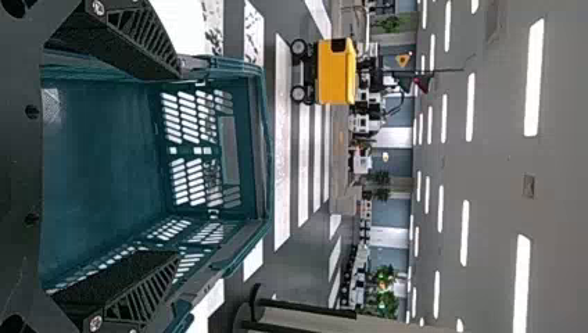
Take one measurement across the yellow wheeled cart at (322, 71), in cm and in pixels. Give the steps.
Actual span ≈ 69.4 cm
Edge pixels: (322, 41), (324, 104)
Span in the image = sqrt((324 - 322)^2 + (104 - 41)^2) = 63 px
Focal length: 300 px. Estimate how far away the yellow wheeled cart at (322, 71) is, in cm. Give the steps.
Distance from the camera = focal length * actual span / span in the image = 300 * 69.4 / 63 = 330.5 cm
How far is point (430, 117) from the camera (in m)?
9.614
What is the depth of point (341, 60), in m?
3.368
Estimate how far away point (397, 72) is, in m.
5.874
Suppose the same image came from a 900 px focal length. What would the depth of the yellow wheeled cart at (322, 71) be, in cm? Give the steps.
Distance from the camera = focal length * actual span / span in the image = 900 * 69.4 / 63 = 991.4 cm
